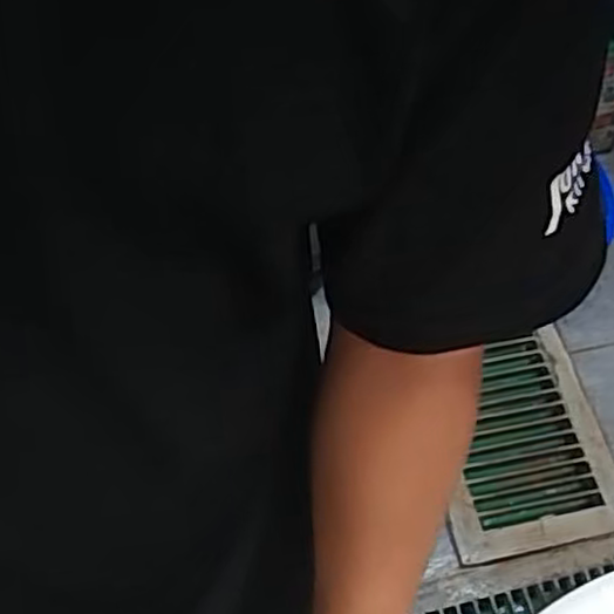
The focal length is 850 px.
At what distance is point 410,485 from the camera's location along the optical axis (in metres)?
0.373

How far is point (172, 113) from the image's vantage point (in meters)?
0.235

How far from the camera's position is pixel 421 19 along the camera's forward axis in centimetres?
23.3

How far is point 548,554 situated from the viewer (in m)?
1.251

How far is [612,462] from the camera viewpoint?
1.350m

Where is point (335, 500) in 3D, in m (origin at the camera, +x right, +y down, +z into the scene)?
(0.014, 0.092, 0.390)

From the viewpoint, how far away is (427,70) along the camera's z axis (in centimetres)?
25.0

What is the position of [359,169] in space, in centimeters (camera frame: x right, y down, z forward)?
(1.7, -4.1, 27.8)

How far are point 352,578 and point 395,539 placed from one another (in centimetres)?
2.8

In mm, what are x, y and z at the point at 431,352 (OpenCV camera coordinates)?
(56, 21, 376)

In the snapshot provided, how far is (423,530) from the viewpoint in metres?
0.376

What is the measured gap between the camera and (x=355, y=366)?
1.284 ft

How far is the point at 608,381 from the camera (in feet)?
4.998
